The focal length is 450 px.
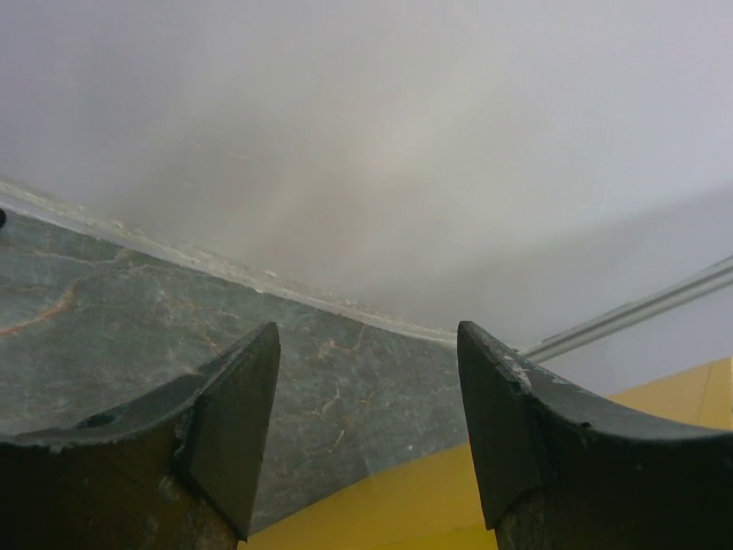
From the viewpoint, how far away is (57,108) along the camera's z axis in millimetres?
300

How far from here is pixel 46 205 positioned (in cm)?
36.1

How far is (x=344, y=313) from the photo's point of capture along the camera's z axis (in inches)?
22.62

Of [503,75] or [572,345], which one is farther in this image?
[572,345]

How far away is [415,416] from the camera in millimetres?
584

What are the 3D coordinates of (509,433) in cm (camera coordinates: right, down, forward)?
(2.8, 3.3, 9.3)

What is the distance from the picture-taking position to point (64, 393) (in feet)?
1.04

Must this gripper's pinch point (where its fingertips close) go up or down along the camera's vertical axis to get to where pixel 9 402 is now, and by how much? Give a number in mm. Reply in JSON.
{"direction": "down", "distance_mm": 65}

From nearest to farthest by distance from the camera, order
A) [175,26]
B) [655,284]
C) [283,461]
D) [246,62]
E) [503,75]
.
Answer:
[175,26]
[246,62]
[503,75]
[283,461]
[655,284]

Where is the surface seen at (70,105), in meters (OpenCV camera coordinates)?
(-0.206, -0.114, 0.300)

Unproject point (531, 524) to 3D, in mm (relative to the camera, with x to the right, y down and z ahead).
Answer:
(29, 46, 81)

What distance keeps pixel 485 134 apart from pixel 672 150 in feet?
0.67

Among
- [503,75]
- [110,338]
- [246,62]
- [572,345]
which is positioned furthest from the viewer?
[572,345]

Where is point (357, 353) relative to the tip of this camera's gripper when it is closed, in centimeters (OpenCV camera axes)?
(-1.7, 8.0, 41.5)

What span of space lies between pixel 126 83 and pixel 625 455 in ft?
1.12

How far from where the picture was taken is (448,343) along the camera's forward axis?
72.8 centimetres

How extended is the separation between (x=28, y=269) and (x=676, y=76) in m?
0.53

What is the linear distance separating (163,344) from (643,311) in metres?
0.76

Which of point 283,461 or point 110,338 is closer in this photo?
point 110,338

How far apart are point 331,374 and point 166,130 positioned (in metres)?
0.31

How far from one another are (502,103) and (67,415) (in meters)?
0.39

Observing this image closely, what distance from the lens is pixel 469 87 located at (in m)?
0.33

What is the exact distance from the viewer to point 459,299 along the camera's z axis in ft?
2.04

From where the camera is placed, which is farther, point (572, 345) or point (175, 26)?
point (572, 345)

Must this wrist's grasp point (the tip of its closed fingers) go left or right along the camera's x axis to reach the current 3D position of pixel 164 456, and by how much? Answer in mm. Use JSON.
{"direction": "left", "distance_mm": 29}

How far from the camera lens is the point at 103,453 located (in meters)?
0.05

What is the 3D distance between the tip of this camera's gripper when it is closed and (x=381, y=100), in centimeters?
23.3
